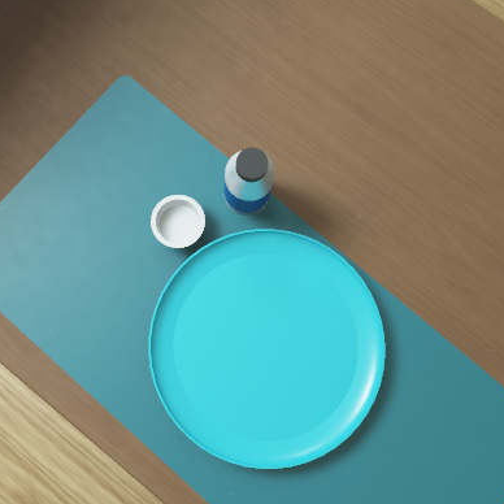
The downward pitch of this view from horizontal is 81 degrees.
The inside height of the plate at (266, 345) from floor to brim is 0.5 inches.
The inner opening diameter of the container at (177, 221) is 1.9 inches.
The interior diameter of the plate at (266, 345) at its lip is 9.4 inches.
